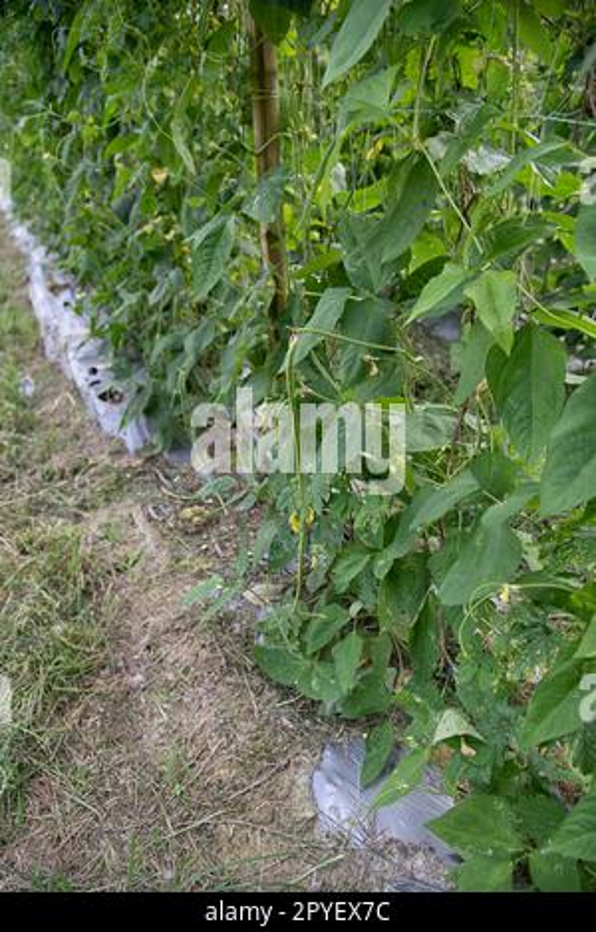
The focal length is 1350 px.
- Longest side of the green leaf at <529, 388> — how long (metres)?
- About 0.13 m.
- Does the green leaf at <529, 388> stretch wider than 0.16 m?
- nope
